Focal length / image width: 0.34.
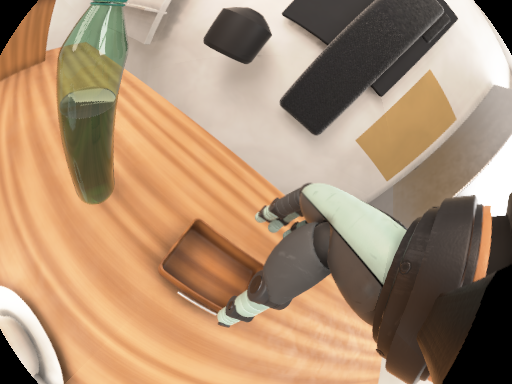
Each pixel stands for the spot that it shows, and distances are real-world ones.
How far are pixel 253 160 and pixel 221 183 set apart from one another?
891mm

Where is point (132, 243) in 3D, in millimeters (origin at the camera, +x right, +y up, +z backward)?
(-181, -75, -204)

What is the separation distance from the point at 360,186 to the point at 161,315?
4.135ft

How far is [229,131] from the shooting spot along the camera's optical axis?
1.17 metres

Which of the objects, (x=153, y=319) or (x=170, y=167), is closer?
(x=153, y=319)

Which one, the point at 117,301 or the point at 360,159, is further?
the point at 360,159

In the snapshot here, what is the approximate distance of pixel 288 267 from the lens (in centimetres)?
7.4

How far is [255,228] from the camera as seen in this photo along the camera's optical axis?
363mm

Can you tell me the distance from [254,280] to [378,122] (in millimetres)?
1116

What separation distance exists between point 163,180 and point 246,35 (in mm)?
685

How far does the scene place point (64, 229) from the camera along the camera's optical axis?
13.8 cm

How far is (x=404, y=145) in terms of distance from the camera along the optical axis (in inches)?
31.46

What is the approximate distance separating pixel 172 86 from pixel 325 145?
120.6 cm

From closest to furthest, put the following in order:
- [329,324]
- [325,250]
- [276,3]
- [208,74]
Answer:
1. [325,250]
2. [329,324]
3. [276,3]
4. [208,74]

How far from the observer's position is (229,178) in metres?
0.40

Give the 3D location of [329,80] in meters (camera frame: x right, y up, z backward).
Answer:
(0.365, 0.554, -0.693)

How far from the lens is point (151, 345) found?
0.442 ft

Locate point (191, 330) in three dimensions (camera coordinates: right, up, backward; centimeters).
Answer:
(-9.1, -19.5, -18.0)

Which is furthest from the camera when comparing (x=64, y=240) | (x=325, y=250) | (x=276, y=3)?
(x=276, y=3)

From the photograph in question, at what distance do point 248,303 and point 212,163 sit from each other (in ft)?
1.14

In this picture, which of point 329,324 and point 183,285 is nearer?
point 183,285

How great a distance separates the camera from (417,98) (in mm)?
608

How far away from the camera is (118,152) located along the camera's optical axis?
26.0 centimetres
